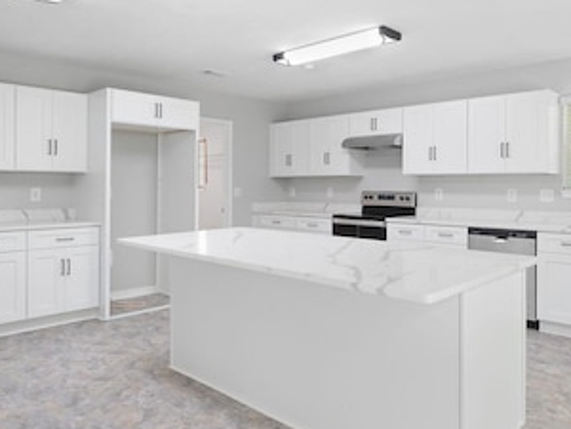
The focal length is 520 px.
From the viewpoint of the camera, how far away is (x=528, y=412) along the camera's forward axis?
2.88m

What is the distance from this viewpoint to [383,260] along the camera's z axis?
243 cm

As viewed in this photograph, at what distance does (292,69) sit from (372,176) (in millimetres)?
1793

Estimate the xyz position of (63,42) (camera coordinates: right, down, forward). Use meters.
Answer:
(-1.85, -1.45, 4.39)

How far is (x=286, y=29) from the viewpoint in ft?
12.7

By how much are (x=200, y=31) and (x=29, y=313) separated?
2.72m

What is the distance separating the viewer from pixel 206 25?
382 centimetres

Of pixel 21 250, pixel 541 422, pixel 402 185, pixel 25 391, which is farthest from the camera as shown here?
pixel 402 185

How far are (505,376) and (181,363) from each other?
6.78 ft

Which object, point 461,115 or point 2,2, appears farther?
point 461,115

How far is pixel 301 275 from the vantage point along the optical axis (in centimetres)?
208

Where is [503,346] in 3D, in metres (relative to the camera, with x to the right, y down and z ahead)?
(0.98, 0.58, 2.32)

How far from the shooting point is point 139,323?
4808mm

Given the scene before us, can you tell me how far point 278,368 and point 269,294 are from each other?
390mm

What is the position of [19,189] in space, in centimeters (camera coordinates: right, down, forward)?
(-245, -25, 495)

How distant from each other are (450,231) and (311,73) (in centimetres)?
214

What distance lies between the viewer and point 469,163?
5045mm

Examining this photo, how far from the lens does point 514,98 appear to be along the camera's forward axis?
15.4 feet

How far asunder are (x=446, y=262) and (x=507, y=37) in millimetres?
2462

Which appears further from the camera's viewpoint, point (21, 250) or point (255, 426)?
point (21, 250)

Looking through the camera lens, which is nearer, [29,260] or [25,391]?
[25,391]

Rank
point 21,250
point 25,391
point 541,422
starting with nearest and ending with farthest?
point 541,422 → point 25,391 → point 21,250

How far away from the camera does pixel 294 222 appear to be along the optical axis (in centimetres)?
644
